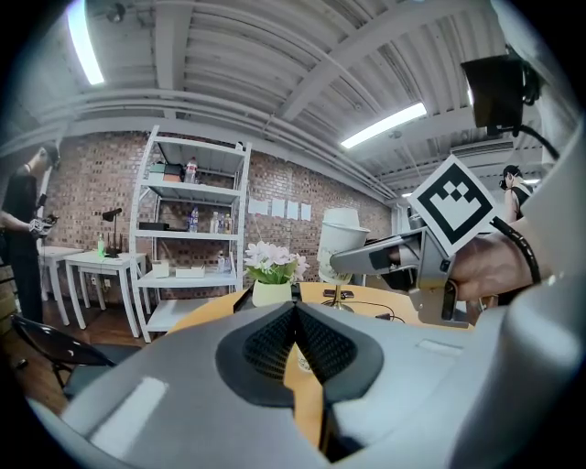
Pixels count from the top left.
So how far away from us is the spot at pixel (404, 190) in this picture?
390.6 centimetres
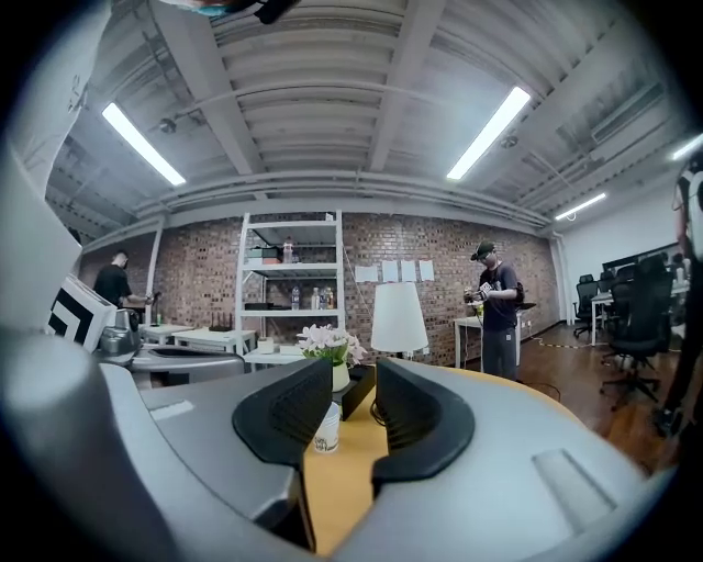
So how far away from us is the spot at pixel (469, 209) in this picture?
253.3 centimetres
